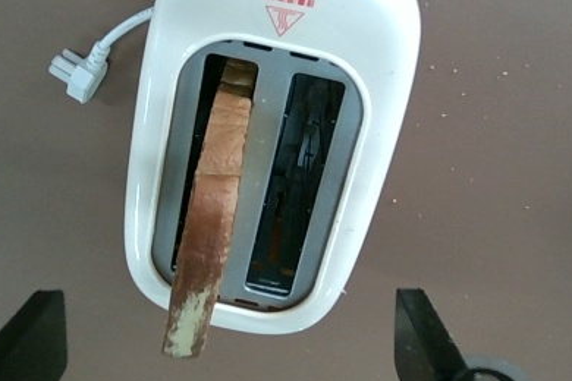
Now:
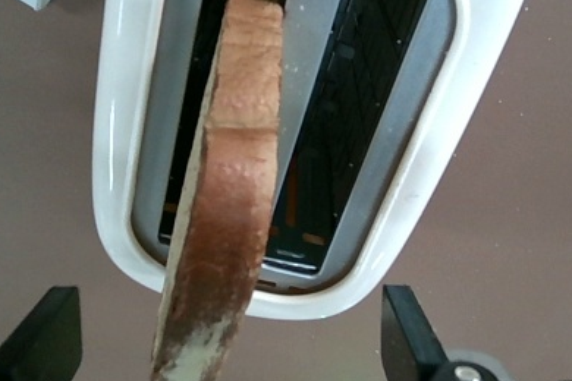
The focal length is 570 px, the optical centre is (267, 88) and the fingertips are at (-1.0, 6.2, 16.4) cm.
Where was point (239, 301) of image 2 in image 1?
[215, 278]
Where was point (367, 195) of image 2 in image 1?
[318, 232]
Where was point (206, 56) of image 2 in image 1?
[202, 133]
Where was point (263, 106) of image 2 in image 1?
[231, 161]
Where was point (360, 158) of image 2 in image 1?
[312, 205]
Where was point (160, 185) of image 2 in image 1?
[172, 228]
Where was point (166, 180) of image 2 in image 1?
[176, 224]
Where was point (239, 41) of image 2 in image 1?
[219, 122]
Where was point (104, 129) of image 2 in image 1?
[134, 186]
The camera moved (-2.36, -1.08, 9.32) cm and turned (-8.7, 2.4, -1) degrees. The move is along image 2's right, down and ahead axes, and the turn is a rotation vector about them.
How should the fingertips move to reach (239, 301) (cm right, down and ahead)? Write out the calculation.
Match in image 1: (215, 278)
Lens distortion: small
With the camera's turn undone = (215, 278) rotated by (8.7, -2.4, 1) degrees = (191, 185)
Disparity in y = 185 - 301 = -116 px
Pixels from centre = 185 - 88 = 97 px
Depth = (focal length * move down - pixels from centre * move ahead) / disparity = (570 * (-1.08) - 97 * 9.32) / (-116) = (-615.6 - 904.04) / (-116) = -1519.64 / (-116) = 13.1 cm
Right of the camera = (x - centre x) * depth / focal length = (239 - 267) * 13.1 / 570 = -0.6 cm
Down from the camera = (y - centre y) * depth / focal length = (301 - 88) * 13.1 / 570 = 4.9 cm
Offset = (right, down, depth) - fingertips = (-0.6, 4.9, 13.1) - (-1.0, 6.2, 16.4) = (0.4, -1.3, -3.3) cm
Between the fingers? maybe
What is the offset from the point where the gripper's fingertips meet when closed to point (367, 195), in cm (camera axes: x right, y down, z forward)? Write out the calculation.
Match in image 1: (318, 232)
Lens distortion: small
With the camera's turn undone = (318, 232) rotated by (8.7, -2.4, 1) degrees = (291, 143)
Disparity in x = 291 - 367 = -76 px
Pixels from centre = 291 - 267 = 24 px
Depth = (focal length * move right - pixels from centre * move ahead) / disparity = (570 * (-2.36) - 24 * 9.32) / (-76) = (-1345.2 - 223.68) / (-76) = -1568.88 / (-76) = 20.6 cm
Right of the camera = (x - centre x) * depth / focal length = (367 - 267) * 20.6 / 570 = 3.6 cm
Down from the camera = (y - centre y) * depth / focal length = (195 - 88) * 20.6 / 570 = 3.9 cm
Offset = (right, down, depth) - fingertips = (3.6, 3.9, 20.6) - (-1.0, 6.2, 16.4) = (4.6, -2.3, 4.2) cm
Between the fingers? no
